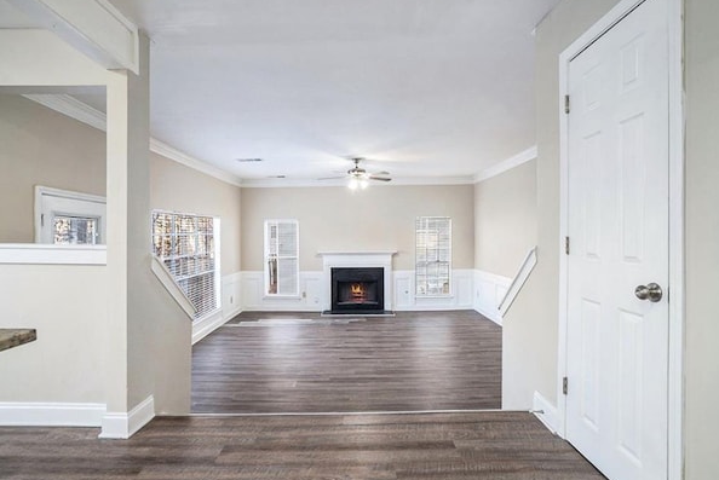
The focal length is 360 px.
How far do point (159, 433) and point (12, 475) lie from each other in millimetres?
609

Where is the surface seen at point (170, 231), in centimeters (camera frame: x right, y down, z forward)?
(-262, -12, 496)

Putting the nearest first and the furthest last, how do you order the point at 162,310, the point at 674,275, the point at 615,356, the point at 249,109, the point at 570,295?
the point at 674,275 → the point at 615,356 → the point at 570,295 → the point at 162,310 → the point at 249,109

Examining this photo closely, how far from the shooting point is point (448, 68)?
8.67ft

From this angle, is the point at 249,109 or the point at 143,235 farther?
the point at 249,109

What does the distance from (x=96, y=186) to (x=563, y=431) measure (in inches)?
170

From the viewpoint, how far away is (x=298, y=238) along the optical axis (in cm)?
753

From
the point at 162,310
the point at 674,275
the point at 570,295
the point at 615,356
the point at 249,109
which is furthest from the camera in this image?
the point at 249,109

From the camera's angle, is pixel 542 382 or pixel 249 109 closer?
pixel 542 382

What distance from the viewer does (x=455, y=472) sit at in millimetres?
1666

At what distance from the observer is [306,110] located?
3462 millimetres

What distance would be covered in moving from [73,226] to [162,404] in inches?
80.2

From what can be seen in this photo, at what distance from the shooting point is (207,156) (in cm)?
538

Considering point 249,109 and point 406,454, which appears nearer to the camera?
point 406,454

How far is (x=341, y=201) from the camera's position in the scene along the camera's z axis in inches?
295

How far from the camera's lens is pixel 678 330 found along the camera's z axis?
125 cm

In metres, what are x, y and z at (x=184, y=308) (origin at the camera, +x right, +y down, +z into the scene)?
(-1.29, 0.51, 2.64)

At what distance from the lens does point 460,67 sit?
2634 mm

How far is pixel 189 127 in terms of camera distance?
3979mm

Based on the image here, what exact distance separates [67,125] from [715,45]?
427 centimetres

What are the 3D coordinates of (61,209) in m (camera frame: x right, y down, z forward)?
(-2.57, -0.26, 3.09)

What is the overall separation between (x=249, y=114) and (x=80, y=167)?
64.7 inches

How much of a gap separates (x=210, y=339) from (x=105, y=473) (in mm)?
4034
